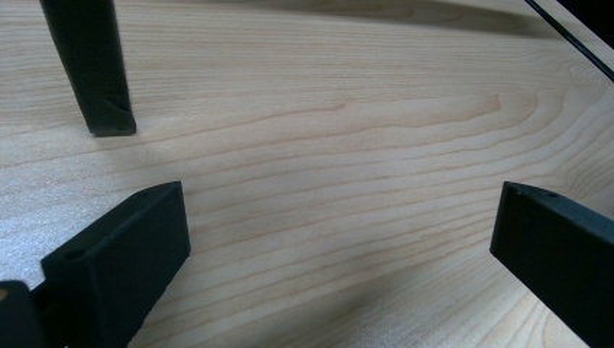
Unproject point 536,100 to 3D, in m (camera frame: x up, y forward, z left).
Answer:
(0.064, 0.271, -0.199)

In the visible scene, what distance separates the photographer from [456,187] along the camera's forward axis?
0.171 meters

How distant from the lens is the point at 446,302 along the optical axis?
5.09 inches

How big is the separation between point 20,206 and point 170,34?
0.107 meters

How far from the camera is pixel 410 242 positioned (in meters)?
0.140

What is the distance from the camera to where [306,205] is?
13.2 centimetres

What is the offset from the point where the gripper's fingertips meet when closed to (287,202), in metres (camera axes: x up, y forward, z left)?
(-0.004, 0.016, 0.018)

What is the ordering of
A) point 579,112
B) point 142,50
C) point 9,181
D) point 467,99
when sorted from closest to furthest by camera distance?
point 9,181 < point 142,50 < point 467,99 < point 579,112

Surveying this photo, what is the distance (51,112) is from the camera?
0.117 metres

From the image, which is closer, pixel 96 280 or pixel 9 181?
pixel 96 280

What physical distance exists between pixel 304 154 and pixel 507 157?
145 mm

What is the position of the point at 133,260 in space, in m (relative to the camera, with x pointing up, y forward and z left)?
(-0.017, 0.063, 0.035)

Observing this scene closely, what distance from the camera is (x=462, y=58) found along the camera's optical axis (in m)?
0.267

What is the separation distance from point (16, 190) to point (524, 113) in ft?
1.020

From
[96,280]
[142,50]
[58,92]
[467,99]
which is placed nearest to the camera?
[96,280]

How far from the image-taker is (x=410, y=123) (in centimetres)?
18.9

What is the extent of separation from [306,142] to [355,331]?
0.084 metres

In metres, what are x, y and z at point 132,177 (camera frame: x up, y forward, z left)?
(-0.001, 0.113, 0.063)

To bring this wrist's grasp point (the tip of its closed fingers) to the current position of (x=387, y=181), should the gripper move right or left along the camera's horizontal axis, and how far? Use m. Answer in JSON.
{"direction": "right", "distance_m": 0.030}

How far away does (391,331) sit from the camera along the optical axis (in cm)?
11.4

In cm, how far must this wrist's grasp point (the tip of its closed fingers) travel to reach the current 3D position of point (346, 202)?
2.8

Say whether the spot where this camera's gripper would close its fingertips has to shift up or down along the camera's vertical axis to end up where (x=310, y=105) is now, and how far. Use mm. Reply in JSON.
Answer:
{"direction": "up", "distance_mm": 44}

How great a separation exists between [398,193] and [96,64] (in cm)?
13.1

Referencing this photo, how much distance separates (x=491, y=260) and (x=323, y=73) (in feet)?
0.439

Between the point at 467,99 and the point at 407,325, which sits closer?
the point at 407,325

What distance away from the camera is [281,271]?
113 millimetres

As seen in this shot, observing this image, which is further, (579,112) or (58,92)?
(579,112)
